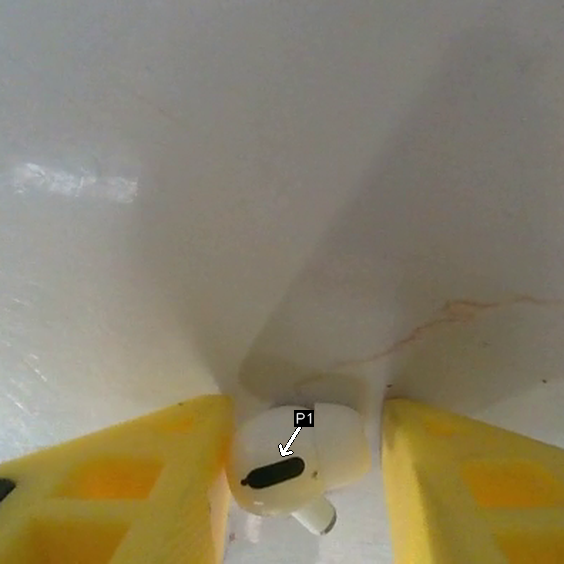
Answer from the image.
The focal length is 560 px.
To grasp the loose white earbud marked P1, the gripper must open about 2.1 cm.
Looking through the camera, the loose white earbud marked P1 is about 8.3 cm away.
